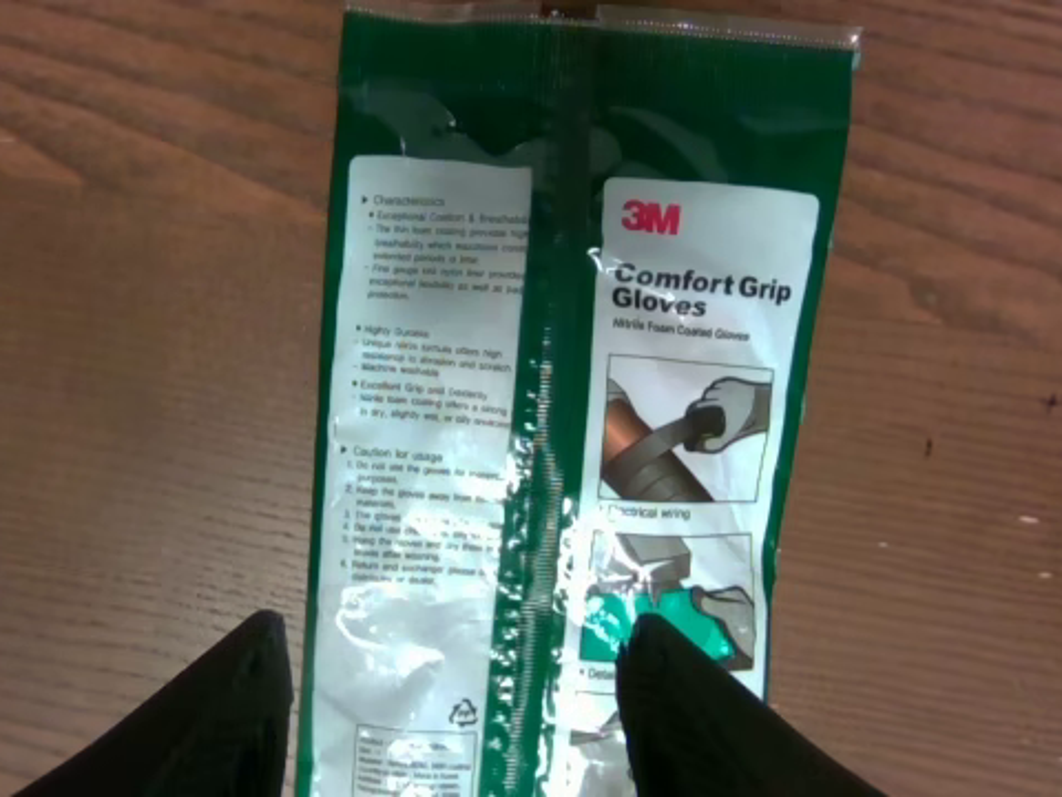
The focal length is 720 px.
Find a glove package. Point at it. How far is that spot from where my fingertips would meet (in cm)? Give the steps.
Where the fingertips would meet: at (443, 654), depth ≈ 9.5 cm
Glove package: at (589, 164), depth ≈ 18.9 cm
Ahead = object depth − fingertip depth = 18.9 − 9.5 = 9.4 cm
Right of the fingertips ≈ 3.8 cm
Down from the fingertips ≈ -9.5 cm
Distance = √(ahead² + right² + down²) = √(9.4² + 3.8² + (-9.5)²) = 13.9 cm
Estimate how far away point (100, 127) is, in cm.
20.1
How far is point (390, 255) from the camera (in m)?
0.19
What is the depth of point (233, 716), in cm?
7.4
